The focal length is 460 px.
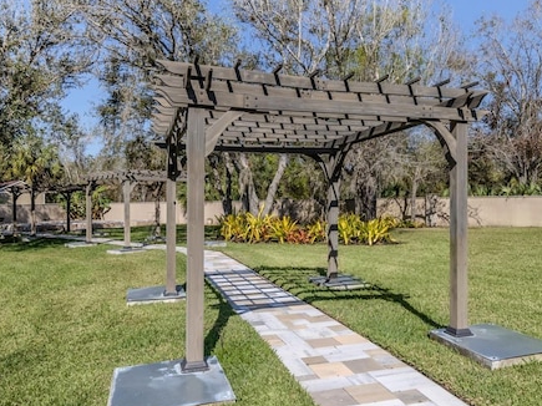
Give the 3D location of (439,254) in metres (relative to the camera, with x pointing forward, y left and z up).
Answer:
(10.74, -3.98, -1.21)

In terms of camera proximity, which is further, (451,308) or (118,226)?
(118,226)

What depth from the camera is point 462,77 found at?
18.0 meters

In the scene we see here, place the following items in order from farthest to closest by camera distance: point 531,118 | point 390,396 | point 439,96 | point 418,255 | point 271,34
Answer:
1. point 531,118
2. point 271,34
3. point 418,255
4. point 439,96
5. point 390,396

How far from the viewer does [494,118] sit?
76.5ft

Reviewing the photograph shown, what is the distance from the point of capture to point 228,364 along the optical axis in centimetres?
397

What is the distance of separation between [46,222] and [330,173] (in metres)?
21.5

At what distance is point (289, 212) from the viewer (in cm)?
2022

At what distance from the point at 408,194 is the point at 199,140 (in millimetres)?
19151

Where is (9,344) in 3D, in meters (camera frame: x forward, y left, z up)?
(4.71, 2.56, -1.38)

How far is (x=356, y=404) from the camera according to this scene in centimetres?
318

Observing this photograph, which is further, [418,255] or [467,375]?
[418,255]

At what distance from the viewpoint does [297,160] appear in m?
19.9

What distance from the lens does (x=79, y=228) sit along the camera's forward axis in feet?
71.0

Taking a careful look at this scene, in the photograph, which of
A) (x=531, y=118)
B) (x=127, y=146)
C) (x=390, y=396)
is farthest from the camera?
(x=531, y=118)

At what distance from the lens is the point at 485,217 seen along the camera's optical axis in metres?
19.6

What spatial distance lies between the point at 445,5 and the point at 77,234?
51.6 ft

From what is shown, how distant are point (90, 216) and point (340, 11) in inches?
399

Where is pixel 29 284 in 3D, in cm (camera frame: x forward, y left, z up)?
(782, 395, -133)

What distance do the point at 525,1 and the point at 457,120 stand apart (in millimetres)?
22260

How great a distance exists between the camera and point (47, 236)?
18409 millimetres

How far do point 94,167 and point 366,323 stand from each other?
29269mm
